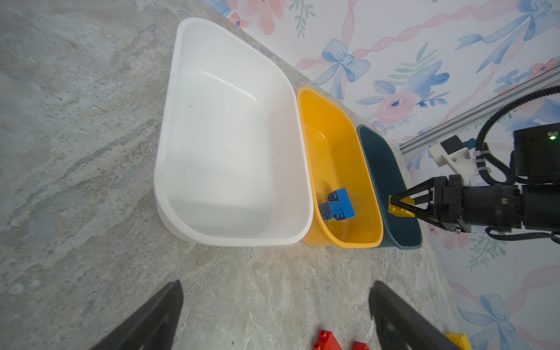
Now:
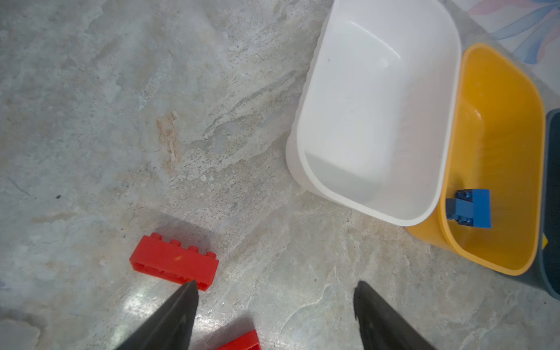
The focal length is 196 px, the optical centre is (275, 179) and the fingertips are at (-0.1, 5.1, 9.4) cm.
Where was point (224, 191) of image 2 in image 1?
[65, 292]
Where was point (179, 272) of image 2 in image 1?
out of view
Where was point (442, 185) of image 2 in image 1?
[312, 194]
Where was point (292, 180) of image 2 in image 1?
[175, 238]
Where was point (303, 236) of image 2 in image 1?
[205, 298]
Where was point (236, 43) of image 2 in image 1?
[58, 95]
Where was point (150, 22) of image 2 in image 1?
out of view
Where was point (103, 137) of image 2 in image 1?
out of view
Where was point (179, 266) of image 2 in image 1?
out of view
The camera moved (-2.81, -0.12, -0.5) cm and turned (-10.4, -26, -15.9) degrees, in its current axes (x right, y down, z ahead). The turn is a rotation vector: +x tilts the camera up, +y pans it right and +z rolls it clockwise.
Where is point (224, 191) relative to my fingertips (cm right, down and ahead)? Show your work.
Match in image 1: (65, 292)
Lens distortion: small
Without the rotation = (65, 292) rotated by (10.4, 26, 15.9) degrees = (194, 194)
Disparity in x = 194 - 224 = -30 px
Pixels from centre = 194 - 275 = -81 px
Depth = (focal length * move right - pixels from centre * move ahead) / disparity = (196 * (-2.81) - (-81) * (-0.5)) / (-30) = (-550.76 - 40.5) / (-30) = -591.26 / (-30) = 19.7 cm
Right of the camera = (x - centre x) * depth / focal length = (224 - 275) * 19.7 / 196 = -5.1 cm
Down from the camera = (y - centre y) * depth / focal length = (191 - 179) * 19.7 / 196 = 1.2 cm
From the fingertips = (right, down, depth) - fingertips = (-5.1, 1.2, 19.7) - (-0.1, 5.1, 9.4) = (-5.0, -3.9, 10.3) cm
Between the fingers? no
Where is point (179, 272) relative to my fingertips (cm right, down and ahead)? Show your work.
Match in image 1: out of view, so can't triangulate
Depth ≈ 15.6 cm
Right of the camera ≈ -7.7 cm
Down from the camera ≈ 6.9 cm
From the fingertips = (right, down, depth) - fingertips = (-7.7, 6.9, 15.6) - (-0.1, 5.1, 9.4) = (-7.6, 1.8, 6.2) cm
Between the fingers? no
